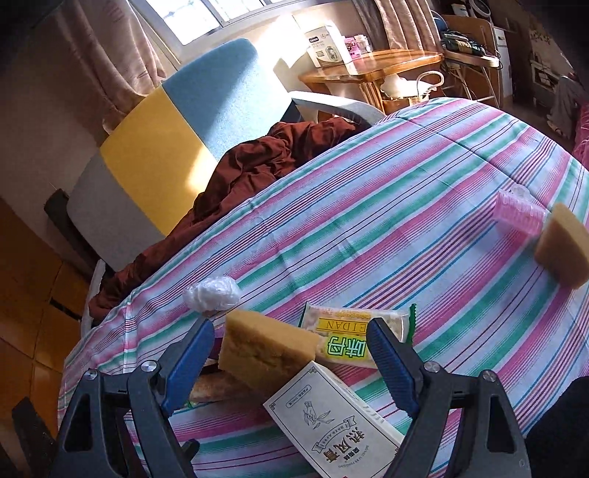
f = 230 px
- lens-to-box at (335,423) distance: 11 centimetres
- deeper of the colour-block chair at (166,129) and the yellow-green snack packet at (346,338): the colour-block chair
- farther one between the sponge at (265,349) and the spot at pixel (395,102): the spot at pixel (395,102)
